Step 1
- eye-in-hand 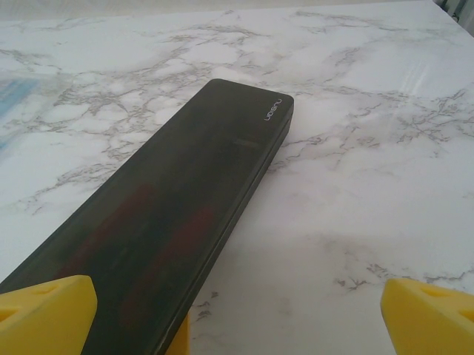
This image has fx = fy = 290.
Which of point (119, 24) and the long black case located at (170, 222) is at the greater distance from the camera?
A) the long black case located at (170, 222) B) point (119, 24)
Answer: B
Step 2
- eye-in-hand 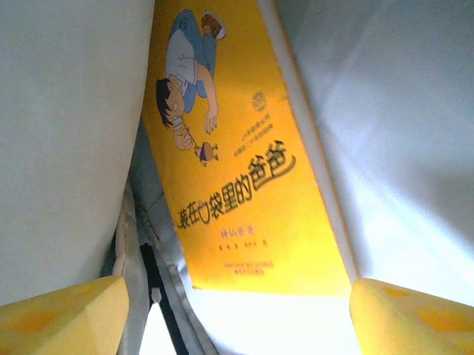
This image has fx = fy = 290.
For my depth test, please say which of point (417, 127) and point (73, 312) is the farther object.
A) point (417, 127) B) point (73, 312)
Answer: A
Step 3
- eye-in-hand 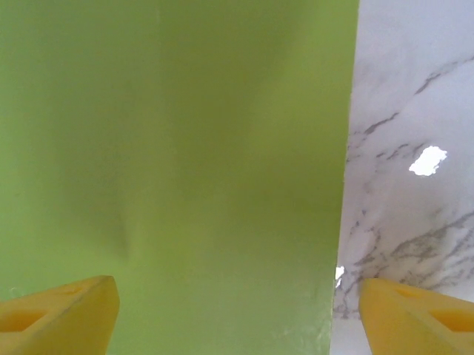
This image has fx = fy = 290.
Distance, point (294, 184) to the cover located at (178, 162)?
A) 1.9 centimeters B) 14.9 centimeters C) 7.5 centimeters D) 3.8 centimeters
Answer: D
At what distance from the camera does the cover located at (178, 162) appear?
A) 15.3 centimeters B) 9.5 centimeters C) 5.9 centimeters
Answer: B
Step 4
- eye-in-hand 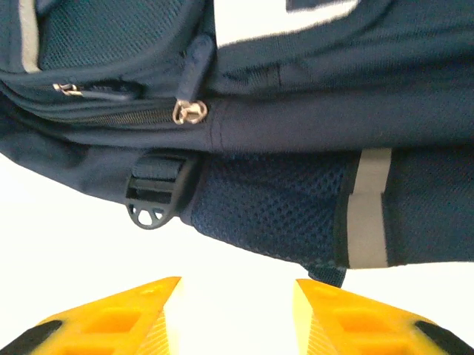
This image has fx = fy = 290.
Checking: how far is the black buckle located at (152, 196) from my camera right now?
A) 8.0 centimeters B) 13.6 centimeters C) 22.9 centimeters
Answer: B
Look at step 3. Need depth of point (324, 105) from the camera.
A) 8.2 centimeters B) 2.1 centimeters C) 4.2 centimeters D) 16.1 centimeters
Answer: A
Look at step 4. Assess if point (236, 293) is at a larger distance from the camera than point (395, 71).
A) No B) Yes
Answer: B
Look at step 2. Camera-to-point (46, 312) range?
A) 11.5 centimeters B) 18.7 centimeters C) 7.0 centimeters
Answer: C
